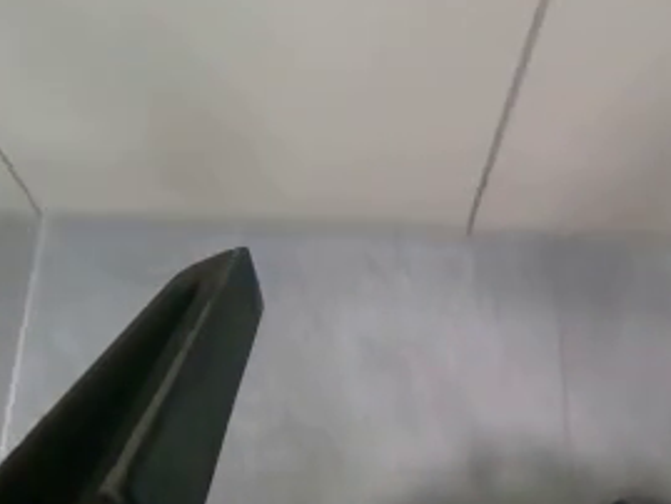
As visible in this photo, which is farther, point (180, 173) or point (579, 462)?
point (579, 462)

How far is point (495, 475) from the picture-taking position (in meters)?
0.80

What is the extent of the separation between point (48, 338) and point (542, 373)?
48.6cm

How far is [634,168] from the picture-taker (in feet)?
2.14

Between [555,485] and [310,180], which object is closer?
[310,180]

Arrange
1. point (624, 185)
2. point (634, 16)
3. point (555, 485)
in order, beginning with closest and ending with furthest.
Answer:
point (634, 16), point (624, 185), point (555, 485)

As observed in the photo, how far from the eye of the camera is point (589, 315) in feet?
2.84

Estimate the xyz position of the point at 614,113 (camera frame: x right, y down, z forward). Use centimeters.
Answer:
(20.5, -10.3, 58.6)

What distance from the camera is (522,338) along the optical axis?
856 mm

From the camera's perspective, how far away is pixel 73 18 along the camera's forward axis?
1.759 feet

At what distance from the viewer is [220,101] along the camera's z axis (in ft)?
1.98

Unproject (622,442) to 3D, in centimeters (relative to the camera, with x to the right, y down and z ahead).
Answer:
(29.9, 20.0, 81.6)

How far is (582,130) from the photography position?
1.997 feet

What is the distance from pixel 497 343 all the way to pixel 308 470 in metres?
0.23

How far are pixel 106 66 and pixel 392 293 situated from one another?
39.4 centimetres

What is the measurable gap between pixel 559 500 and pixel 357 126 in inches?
17.23

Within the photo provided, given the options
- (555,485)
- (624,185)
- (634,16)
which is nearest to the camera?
(634,16)

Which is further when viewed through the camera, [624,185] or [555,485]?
[555,485]

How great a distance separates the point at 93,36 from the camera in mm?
549

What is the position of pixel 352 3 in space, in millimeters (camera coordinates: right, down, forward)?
(13, -147, 505)

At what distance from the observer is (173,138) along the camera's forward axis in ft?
2.13

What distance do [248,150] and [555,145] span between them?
23.6cm

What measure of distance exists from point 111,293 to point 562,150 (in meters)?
0.47
